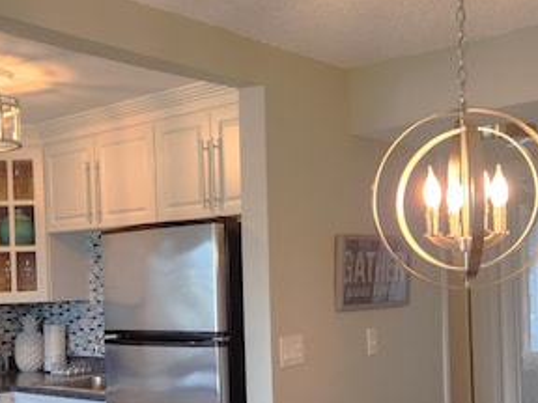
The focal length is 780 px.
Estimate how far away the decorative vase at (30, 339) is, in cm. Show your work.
Edge pixels: (31, 312), (30, 372)
Real span ~ 35.9 cm
Span in pixels = sqrt((31 - 30)**2 + (372 - 312)**2) = 60 px
Depth = focal length * real span / span in pixels = 780 * 35.9 / 60 = 466.7 cm
